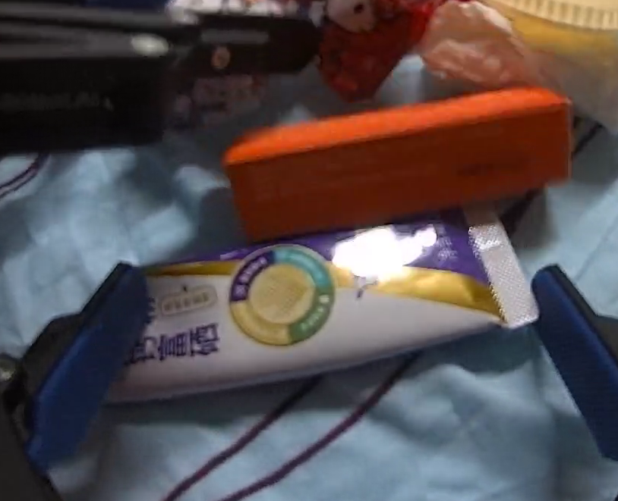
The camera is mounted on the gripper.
the surface at (400, 168) range from camera: 4.5 in
closer to camera (the surface at (238, 436) vs the surface at (84, 261)): The surface at (238, 436)
the surface at (442, 433) z distance from camera: 4.3 in
the surface at (523, 405) distance to camera: 4.2 in
the surface at (423, 446) distance to camera: 4.3 in
est. distance the surface at (152, 386) to the surface at (523, 405): 3.7 in
